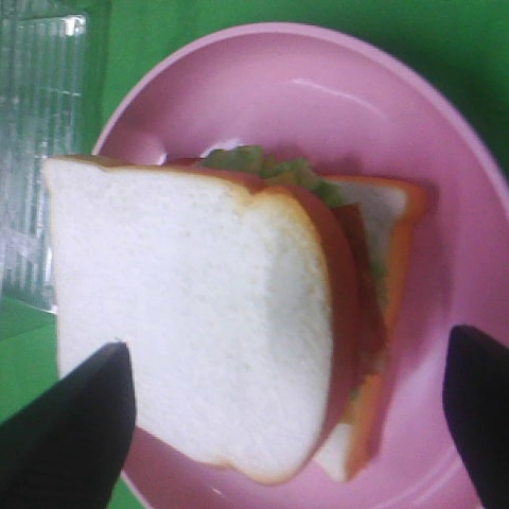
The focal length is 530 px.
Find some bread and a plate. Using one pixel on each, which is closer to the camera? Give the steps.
Bread: pixel (218, 270), depth ~ 17.2 cm
Plate: pixel (308, 90), depth ~ 20.6 cm
Compare the depths: 17.2 < 20.6
Closer: bread
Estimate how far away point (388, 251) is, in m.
0.177
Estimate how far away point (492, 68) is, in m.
0.179
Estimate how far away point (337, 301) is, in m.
0.154
